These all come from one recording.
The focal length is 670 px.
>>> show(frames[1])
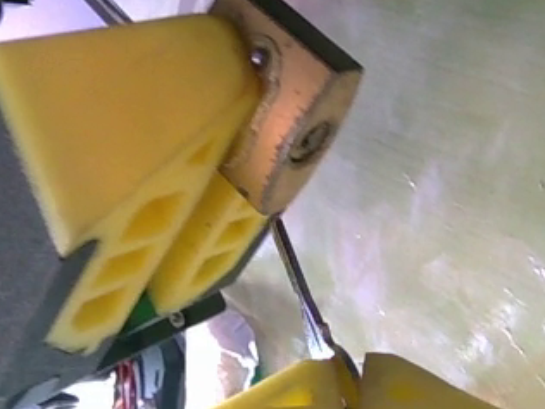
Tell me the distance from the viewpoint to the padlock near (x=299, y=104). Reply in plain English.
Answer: The camera depth at the padlock near (x=299, y=104) is 9.9 cm.
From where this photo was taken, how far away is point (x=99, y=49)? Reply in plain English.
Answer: Point (x=99, y=49) has a depth from the camera of 10.1 cm.
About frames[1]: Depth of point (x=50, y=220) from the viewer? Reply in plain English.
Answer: Point (x=50, y=220) has a depth from the camera of 9.9 cm.
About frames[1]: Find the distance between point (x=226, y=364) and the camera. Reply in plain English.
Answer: Point (x=226, y=364) has a depth from the camera of 28.2 cm.
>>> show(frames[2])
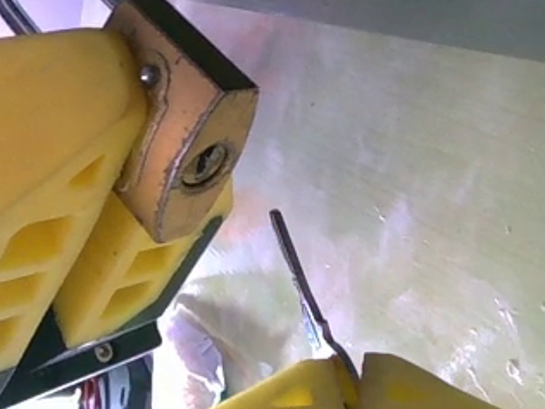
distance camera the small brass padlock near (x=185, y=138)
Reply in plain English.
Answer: The camera depth at the small brass padlock near (x=185, y=138) is 9.5 cm.
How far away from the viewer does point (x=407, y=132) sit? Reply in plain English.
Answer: From the viewpoint of this photo, point (x=407, y=132) is 18.3 cm away.
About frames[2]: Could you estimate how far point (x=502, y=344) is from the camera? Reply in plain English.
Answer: The image puts point (x=502, y=344) at a depth of 15.0 cm.
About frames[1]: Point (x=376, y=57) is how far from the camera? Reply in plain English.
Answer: The image puts point (x=376, y=57) at a depth of 20.8 cm.
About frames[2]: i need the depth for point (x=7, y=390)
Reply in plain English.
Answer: The camera depth at point (x=7, y=390) is 14.6 cm.
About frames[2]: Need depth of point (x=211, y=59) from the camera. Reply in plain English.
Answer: Seen from the camera, point (x=211, y=59) lies at a depth of 9.5 cm.
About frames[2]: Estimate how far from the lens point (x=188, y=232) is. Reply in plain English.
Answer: In camera coordinates, point (x=188, y=232) has a depth of 11.4 cm.
